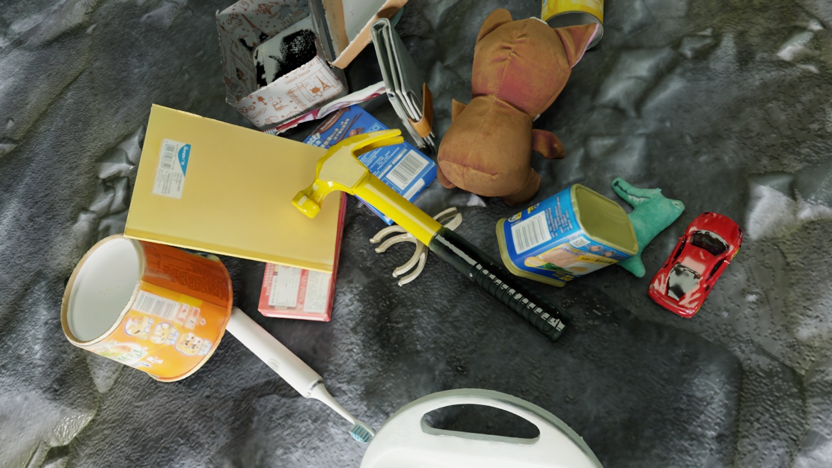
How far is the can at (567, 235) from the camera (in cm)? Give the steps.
Edges: (504, 265), (624, 211)
Physical span across the view ≈ 11.9 cm
Span in the image = √((624 − 504)² + (265 − 211)²) = 132 px
Focal length ≈ 600 px
Distance from the camera = focal length × physical span / span in the image = 600 × 11.9 / 132 = 54.1 cm
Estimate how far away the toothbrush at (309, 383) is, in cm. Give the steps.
Edges: (231, 316), (371, 438)
Physical span across the view ≈ 19.5 cm
Span in the image = √((371 − 231)² + (438 − 316)²) = 186 px
Distance from the camera = focal length × physical span / span in the image = 600 × 19.5 / 186 = 62.9 cm
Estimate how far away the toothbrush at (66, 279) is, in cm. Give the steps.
Edges: (62, 281), (177, 247)
Physical span across the view ≈ 14.5 cm
Span in the image = √((177 − 62)² + (281 − 247)²) = 120 px
Distance from the camera = focal length × physical span / span in the image = 600 × 14.5 / 120 = 72.5 cm
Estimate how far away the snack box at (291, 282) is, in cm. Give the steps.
Edges: (342, 193), (324, 321)
Physical span across the view ≈ 14.4 cm
Span in the image = √((342 − 324)² + (321 − 193)²) = 129 px
Distance from the camera = focal length × physical span / span in the image = 600 × 14.4 / 129 = 67.0 cm
